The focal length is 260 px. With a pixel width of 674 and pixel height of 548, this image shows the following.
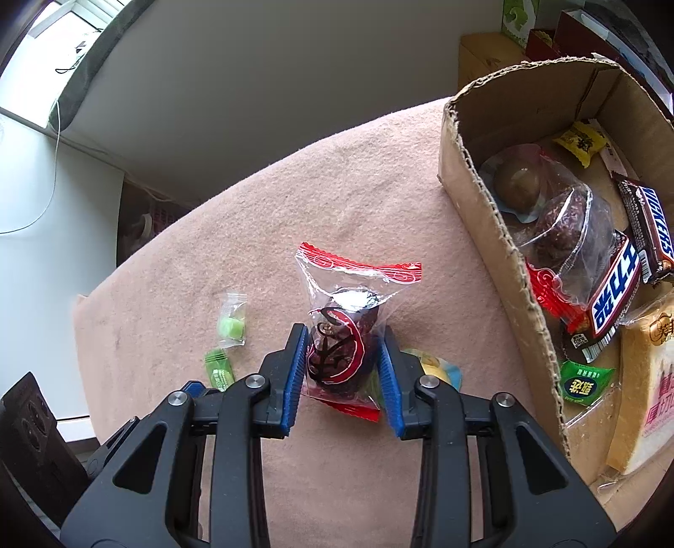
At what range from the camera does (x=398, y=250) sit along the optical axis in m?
0.137

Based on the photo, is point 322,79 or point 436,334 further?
point 322,79

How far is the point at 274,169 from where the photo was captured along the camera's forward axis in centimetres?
17.0

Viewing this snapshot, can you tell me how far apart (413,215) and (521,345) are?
90mm

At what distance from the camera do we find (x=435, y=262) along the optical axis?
0.426 feet

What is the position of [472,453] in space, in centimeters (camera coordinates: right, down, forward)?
(7.7, 10.6, 10.4)

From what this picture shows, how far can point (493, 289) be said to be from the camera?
11.8 centimetres

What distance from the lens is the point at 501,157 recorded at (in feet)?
0.366

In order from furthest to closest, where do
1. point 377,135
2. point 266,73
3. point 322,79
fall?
point 322,79, point 266,73, point 377,135

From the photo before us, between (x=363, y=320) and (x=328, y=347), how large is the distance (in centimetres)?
1.7

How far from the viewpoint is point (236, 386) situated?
0.239 ft

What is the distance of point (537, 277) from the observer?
0.288ft

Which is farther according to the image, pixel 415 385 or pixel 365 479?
pixel 365 479

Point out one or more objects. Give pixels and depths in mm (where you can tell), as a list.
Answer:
- green wrapper (219, 371): 147 mm
- bread slice (644, 388)
- yellow-blue packet (437, 371)
- open cardboard box (476, 210)
- yellow sweet (583, 141)

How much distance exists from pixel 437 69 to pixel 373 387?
770mm

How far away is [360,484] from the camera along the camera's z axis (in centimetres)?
12.1

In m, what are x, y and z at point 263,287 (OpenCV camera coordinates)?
(-0.047, 0.013, 0.159)

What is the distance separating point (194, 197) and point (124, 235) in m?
0.283
